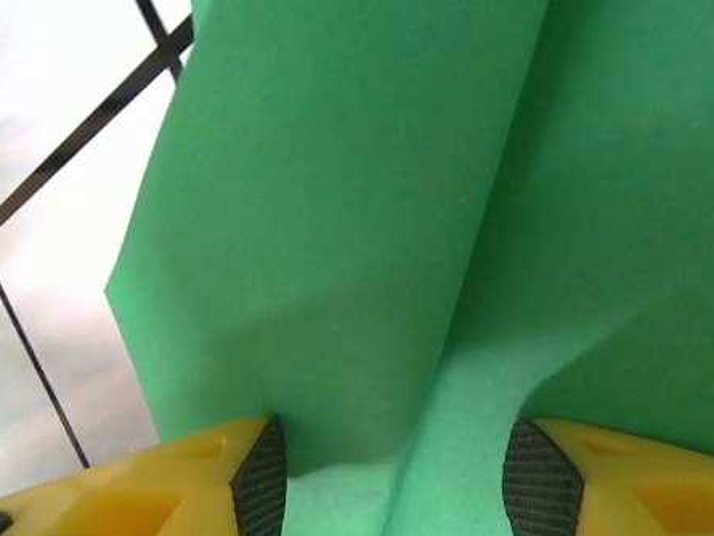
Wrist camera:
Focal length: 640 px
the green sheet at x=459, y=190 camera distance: 8.4 cm
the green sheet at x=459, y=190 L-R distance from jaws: right 0.7 cm
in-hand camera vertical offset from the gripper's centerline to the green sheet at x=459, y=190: up 3.7 cm
